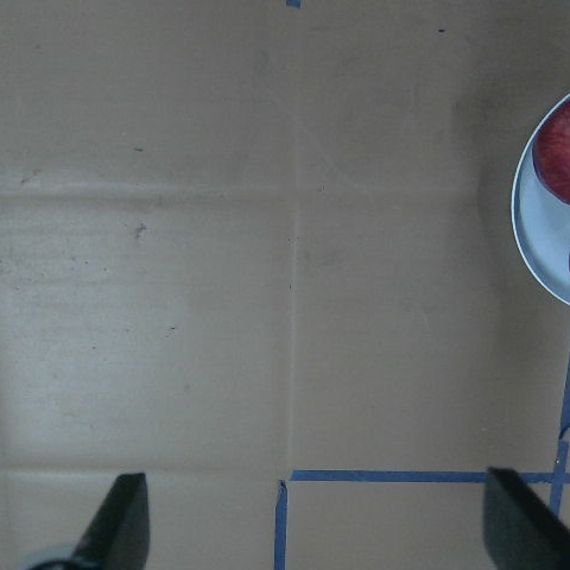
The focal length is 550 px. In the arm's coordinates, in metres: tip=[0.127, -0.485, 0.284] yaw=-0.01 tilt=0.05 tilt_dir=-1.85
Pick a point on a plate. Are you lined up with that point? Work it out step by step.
Plate: at (545, 225)
Spot straight below the gripper: (292, 308)
Error right in the picture ≈ 0.193 m
Error up in the picture ≈ 0.064 m
Picture right, in the arm's axes = (cos(yaw), sin(yaw)) = (cos(-0.01), sin(-0.01)) = (1.000, -0.010)
Picture up, in the arm's axes = (-sin(yaw), cos(yaw)) = (0.010, 1.000)
Move = error right * picture right + error up * picture up = 0.193 * (1.000, -0.010) + 0.064 * (0.010, 1.000) = (0.194, 0.062) m
Target = tip + move = (0.127, -0.485) + (0.194, 0.062) = (0.321, -0.423) m
Distance to move = sqrt(0.194^2 + 0.062^2) = 0.204 m
Lined up (within 0.02 m)? 0.204 >= 0.02, so no
